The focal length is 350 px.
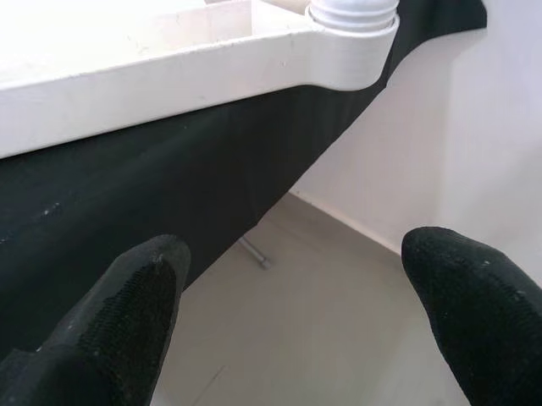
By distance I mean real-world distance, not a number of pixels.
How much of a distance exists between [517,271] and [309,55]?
214mm

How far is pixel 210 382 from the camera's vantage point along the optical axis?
77.4 centimetres

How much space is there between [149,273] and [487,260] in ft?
0.24

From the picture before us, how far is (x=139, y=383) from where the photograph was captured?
0.223 feet

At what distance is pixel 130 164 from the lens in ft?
0.67

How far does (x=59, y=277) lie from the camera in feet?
0.59

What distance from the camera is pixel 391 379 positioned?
0.80 meters

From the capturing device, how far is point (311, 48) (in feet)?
0.80

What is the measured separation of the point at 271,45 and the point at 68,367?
0.717 ft

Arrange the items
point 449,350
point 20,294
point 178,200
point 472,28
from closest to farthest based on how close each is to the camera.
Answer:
point 449,350 < point 20,294 < point 178,200 < point 472,28

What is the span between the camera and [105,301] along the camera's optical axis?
0.07 m

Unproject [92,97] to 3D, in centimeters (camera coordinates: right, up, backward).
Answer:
(-10.3, 6.1, -19.7)

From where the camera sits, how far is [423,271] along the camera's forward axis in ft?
0.30

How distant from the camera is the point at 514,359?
0.06m

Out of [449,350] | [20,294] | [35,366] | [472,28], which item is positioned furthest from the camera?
[472,28]

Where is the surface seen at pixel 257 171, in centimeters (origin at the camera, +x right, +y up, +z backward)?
(-1.3, 2.6, -28.1)

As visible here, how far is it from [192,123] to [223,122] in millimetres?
21

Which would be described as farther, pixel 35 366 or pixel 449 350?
pixel 449 350

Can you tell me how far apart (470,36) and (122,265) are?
0.63 meters

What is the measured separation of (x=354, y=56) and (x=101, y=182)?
191mm

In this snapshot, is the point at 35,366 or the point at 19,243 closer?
the point at 35,366

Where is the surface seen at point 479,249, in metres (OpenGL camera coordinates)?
(0.047, -0.011, -0.078)

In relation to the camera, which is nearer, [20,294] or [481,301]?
[481,301]
